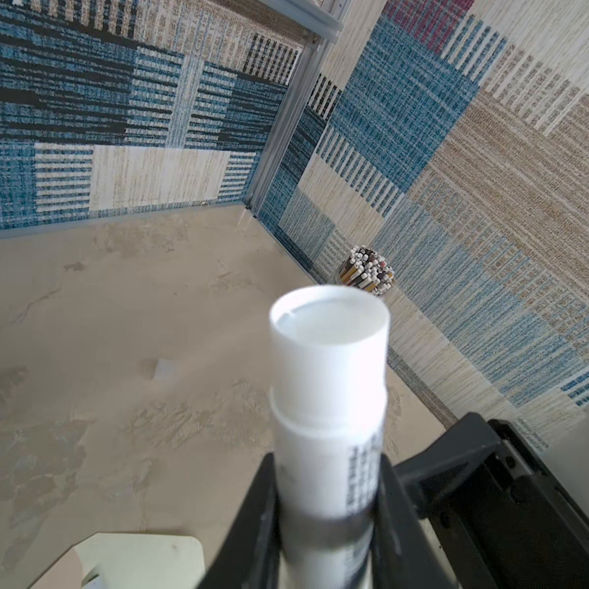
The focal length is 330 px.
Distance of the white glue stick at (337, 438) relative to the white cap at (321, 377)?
approximately 13 mm
